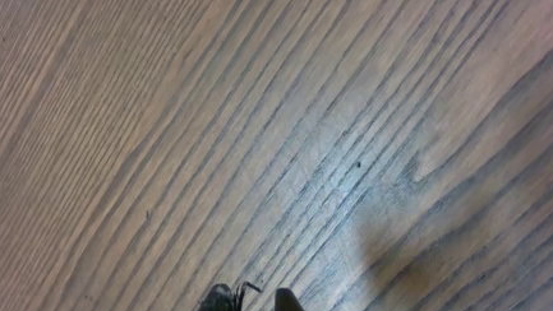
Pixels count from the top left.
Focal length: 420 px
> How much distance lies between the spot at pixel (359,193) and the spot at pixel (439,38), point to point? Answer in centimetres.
7.0 cm
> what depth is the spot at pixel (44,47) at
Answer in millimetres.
251 mm
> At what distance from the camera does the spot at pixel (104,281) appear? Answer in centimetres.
22.4 cm
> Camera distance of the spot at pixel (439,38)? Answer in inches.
6.6 in
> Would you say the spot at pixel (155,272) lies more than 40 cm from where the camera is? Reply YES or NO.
NO
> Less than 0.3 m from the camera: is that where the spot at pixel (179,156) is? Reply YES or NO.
YES
